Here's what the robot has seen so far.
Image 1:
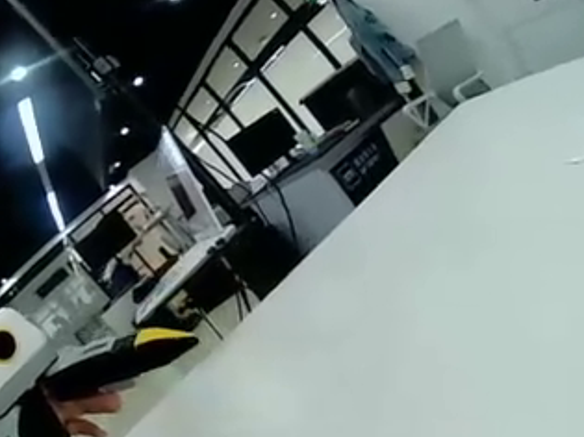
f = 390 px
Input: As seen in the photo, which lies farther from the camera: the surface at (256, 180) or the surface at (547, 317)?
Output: surface at (256, 180)
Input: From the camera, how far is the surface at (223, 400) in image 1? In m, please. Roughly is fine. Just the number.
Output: 0.41
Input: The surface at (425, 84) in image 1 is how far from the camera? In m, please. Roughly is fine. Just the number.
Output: 2.31
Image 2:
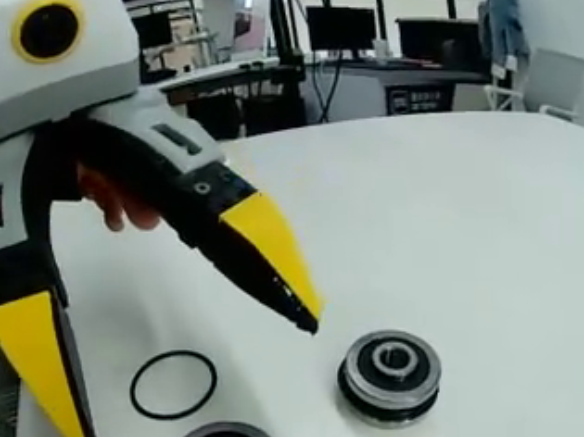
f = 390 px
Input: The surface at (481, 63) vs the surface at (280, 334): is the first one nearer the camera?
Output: no
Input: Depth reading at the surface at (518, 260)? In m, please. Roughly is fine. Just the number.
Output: 0.25
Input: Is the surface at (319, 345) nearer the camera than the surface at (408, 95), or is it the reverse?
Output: surface at (319, 345)
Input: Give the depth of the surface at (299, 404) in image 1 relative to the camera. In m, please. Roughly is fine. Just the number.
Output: 0.32
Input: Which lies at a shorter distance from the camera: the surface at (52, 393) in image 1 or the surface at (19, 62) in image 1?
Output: surface at (52, 393) in image 1
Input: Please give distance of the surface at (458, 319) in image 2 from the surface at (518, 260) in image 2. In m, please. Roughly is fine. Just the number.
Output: 0.09
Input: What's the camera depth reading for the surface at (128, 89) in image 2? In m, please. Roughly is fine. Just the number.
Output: 0.16
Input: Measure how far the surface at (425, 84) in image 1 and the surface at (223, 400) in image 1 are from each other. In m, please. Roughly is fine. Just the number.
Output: 2.38
